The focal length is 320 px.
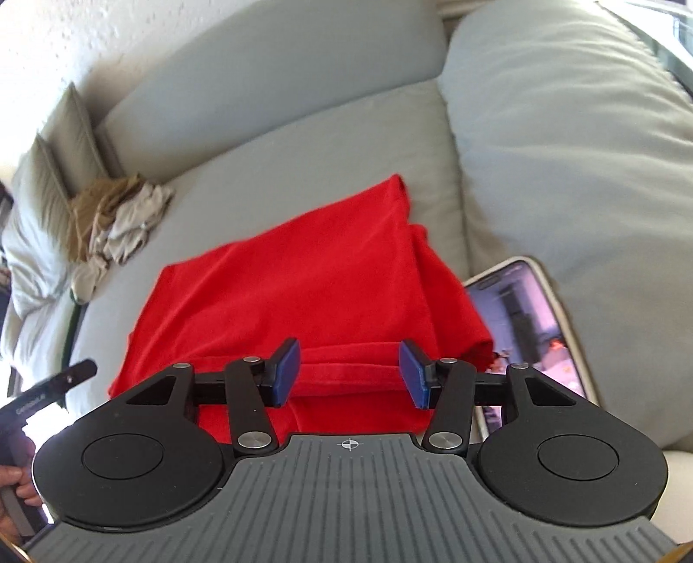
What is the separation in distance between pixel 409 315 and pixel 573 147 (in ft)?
0.638

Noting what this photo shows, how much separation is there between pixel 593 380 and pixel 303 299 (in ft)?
0.790

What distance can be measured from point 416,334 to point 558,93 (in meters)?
0.260

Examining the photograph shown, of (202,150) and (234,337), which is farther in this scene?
(202,150)

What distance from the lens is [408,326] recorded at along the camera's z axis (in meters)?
0.227

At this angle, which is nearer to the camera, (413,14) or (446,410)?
(446,410)

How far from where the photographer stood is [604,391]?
0.475ft

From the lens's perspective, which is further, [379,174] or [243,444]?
[379,174]

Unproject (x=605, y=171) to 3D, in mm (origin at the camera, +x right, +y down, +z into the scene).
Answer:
(187, -77, 178)

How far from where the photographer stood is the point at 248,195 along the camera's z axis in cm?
45.9

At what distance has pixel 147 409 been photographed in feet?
0.198

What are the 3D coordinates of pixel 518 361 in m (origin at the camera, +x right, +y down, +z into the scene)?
(0.110, 0.059, 0.192)

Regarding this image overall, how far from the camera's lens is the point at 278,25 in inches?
17.07

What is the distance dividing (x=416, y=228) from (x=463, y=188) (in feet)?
0.254

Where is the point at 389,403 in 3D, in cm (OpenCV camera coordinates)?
(2.4, 9.0, 21.1)

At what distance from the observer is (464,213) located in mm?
303

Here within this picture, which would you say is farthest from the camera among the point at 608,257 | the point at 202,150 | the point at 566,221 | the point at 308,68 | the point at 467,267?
the point at 202,150

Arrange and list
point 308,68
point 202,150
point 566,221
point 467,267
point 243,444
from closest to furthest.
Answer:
point 243,444 < point 566,221 < point 467,267 < point 308,68 < point 202,150

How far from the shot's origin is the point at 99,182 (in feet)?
2.183

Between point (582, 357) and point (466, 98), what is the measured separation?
1.044ft

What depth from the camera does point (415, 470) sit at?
49 mm

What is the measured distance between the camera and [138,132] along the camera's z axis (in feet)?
2.064

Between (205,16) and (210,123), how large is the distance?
0.910 ft
